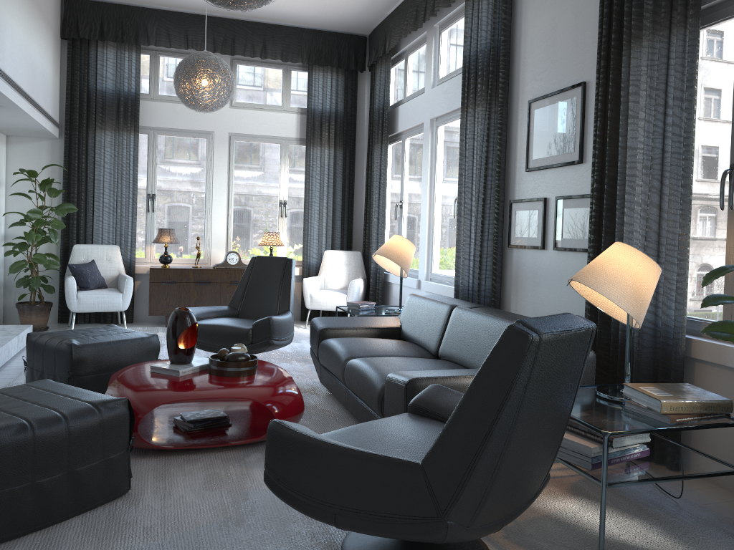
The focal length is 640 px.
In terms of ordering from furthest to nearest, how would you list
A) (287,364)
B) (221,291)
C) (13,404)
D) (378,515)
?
1. (221,291)
2. (287,364)
3. (13,404)
4. (378,515)

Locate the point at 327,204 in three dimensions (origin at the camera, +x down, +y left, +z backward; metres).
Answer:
(-0.51, 0.45, -7.25)

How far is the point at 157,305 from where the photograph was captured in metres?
6.38

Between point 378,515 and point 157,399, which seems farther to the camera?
point 157,399

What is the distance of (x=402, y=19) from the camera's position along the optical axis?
20.0 ft

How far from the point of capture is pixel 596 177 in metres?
3.31

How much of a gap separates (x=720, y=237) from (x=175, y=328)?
256 cm

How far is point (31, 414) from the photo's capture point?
2.15 meters

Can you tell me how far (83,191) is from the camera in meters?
6.46

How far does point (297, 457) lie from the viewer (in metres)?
1.82

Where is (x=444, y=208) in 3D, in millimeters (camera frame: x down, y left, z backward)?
(-365, -683, -5579)

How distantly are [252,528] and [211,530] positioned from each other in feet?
0.45

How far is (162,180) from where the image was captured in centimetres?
684

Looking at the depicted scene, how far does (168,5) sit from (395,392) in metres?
5.39

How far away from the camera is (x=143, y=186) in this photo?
22.3 ft

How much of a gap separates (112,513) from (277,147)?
5.37 m

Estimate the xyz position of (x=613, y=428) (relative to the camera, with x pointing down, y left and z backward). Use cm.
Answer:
(59, -81, -209)

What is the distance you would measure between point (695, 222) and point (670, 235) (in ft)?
0.59

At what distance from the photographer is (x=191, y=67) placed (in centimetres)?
523

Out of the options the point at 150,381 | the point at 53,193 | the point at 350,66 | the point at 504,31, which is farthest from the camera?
the point at 350,66

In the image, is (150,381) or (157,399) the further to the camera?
(150,381)

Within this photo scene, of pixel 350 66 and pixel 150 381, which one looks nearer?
pixel 150 381

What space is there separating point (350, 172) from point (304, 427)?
557 centimetres
